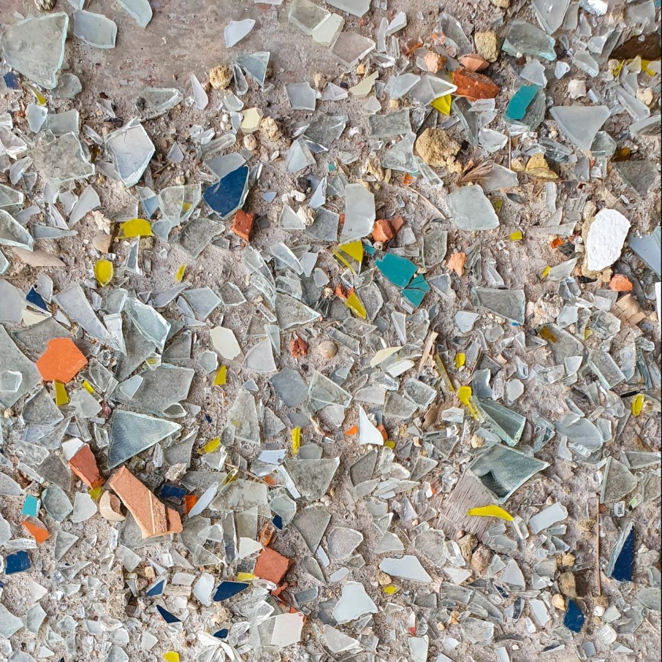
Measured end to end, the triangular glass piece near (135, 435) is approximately 4 cm.
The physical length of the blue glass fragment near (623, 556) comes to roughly 3 cm.
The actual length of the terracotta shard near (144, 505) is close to 5 cm.
